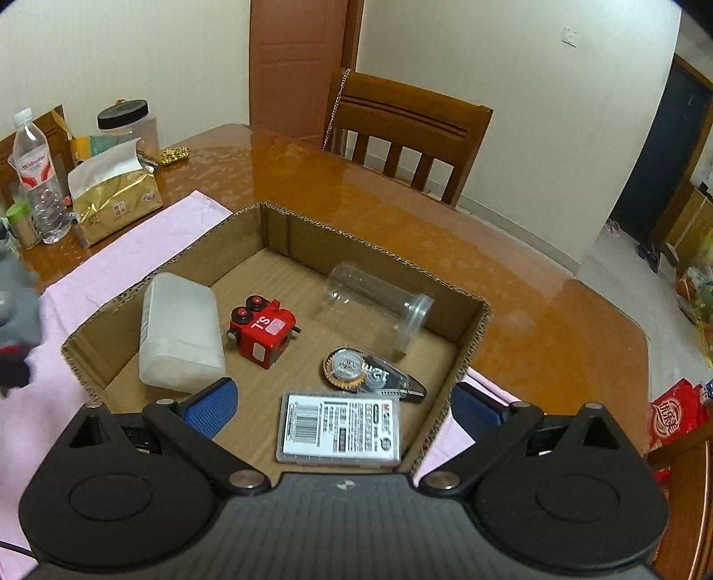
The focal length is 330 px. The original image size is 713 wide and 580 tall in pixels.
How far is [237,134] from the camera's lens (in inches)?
24.64

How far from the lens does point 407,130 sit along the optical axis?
0.673m

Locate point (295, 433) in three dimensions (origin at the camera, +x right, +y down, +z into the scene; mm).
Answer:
(-35, 90, 222)

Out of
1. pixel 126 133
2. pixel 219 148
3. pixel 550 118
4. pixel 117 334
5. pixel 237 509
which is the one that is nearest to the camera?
pixel 237 509

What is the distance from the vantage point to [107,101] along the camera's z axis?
79.2 centimetres

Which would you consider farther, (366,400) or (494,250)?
(494,250)

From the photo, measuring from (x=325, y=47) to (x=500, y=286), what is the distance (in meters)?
1.913

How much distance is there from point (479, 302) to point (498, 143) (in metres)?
1.787

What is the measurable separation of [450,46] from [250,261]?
184.9 centimetres

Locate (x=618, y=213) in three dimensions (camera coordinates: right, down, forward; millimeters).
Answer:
(2743, -918, 2376)

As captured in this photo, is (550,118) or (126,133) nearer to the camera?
(126,133)

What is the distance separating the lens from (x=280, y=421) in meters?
0.239

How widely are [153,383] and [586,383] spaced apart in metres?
0.428

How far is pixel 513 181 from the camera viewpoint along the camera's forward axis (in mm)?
1674

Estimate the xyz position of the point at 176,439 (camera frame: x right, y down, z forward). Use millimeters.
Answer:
(-40, 32, 68)

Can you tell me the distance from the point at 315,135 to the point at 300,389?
208.7 cm

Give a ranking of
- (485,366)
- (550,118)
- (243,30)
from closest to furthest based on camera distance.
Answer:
(485,366)
(243,30)
(550,118)

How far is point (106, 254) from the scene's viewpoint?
358 millimetres

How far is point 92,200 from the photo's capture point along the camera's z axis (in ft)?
1.130

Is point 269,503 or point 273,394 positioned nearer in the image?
point 269,503

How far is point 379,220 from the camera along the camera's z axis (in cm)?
44.8

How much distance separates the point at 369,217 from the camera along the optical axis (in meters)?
0.452

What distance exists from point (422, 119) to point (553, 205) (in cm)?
141.5
